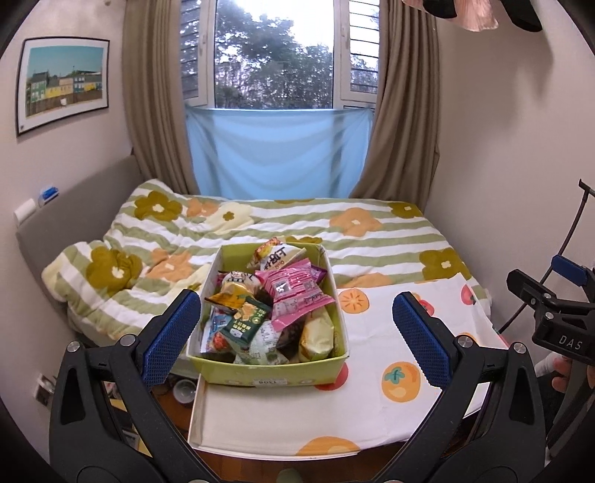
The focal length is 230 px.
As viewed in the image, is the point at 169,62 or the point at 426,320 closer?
the point at 426,320

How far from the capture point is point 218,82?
1.304m

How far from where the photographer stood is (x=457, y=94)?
94.8cm

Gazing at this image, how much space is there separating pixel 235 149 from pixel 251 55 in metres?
0.707

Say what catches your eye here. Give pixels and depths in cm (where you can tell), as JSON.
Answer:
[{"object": "padded headboard", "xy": [70, 219]}, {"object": "green box", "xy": [268, 370], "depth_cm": 28.5}, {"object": "pink packet", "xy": [293, 293], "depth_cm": 37.1}, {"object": "wall", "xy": [501, 185]}, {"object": "striped floral quilt", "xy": [282, 226], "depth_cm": 120.6}]

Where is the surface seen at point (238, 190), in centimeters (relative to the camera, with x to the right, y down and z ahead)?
(-44.8, -28.7, 169.4)

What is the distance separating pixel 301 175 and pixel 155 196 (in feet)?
3.348

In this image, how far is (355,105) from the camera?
140.8 centimetres

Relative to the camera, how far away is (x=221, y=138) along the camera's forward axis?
148.4 centimetres

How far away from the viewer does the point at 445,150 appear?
1.188 meters

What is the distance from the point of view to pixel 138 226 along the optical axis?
38.21 inches

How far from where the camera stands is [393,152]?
140.5 cm

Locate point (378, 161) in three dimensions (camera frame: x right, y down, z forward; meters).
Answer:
(0.537, -0.436, 1.400)

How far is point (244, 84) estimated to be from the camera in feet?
4.355

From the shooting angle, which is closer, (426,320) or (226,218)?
(426,320)

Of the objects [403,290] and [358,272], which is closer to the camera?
[403,290]

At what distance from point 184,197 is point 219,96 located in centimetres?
74.8

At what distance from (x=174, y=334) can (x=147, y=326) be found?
1.2 cm
